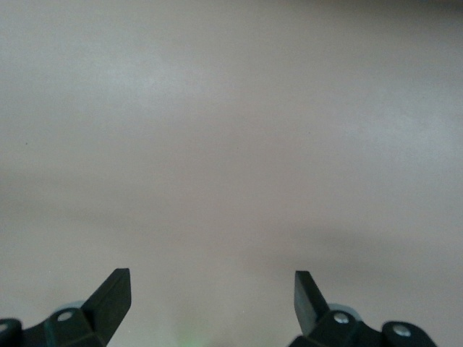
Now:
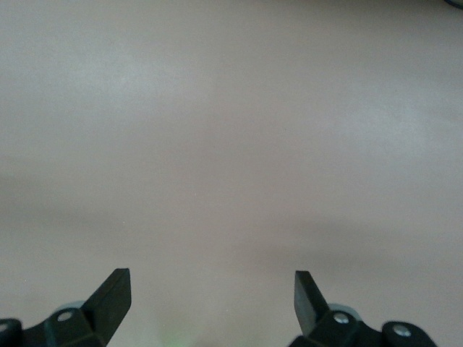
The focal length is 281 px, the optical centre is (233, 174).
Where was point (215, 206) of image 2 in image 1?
[236, 207]
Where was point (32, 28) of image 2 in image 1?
[68, 29]
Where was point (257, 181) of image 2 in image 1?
[279, 184]
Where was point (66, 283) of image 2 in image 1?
[88, 277]
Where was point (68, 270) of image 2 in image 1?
[90, 264]
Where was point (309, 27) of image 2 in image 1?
[337, 32]
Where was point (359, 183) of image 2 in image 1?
[383, 190]
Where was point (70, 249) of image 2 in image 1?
[93, 244]
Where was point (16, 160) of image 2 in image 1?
[46, 155]
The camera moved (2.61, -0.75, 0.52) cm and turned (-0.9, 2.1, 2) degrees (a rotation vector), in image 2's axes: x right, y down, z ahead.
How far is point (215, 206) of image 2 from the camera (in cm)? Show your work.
Same point in image 1: (236, 207)
Lens distortion: small
With the camera's turn undone = (236, 207) rotated by (0.9, -2.1, -2) degrees = (227, 203)
Disparity in x = 227 − 215 = 12 px
Pixels from centre = 227 − 233 = -6 px
Depth = (focal length × move right − pixels from centre × move ahead) ÷ disparity = (281 × 2.61 − (-6) × 0.52) ÷ 12 = (733.41 − (-3.12)) ÷ 12 = 736.53 ÷ 12 = 61.4 cm
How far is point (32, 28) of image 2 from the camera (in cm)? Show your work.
Same point in image 1: (68, 29)
Lens distortion: small
With the camera's turn undone = (68, 29) rotated by (0.9, -2.1, -2) degrees = (47, 26)
Disparity in x = 47 − 32 = 15 px
Pixels from centre = 47 − 233 = -186 px
Depth = (focal length × move right − pixels from centre × move ahead) ÷ disparity = (281 × 2.61 − (-186) × 0.52) ÷ 15 = (733.41 − (-96.72)) ÷ 15 = 830.13 ÷ 15 = 55.3 cm
